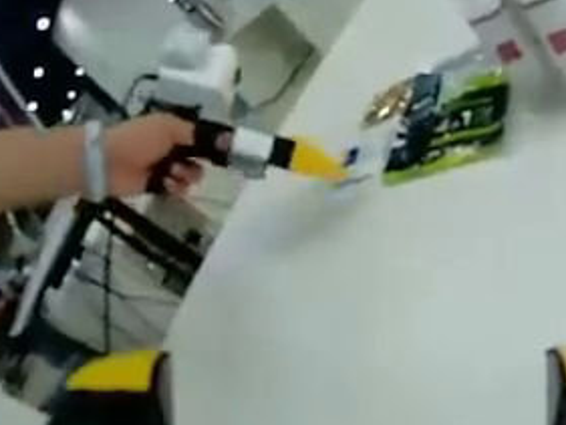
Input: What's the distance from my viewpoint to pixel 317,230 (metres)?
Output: That's 0.384 metres.
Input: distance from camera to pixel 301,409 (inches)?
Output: 10.4 inches or so.
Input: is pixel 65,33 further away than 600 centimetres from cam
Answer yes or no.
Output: no
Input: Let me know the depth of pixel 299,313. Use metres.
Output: Maybe 0.330 metres.
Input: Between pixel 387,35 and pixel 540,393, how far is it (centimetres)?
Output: Around 53.7 centimetres, point to point.
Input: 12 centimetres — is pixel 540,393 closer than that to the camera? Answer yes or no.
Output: no
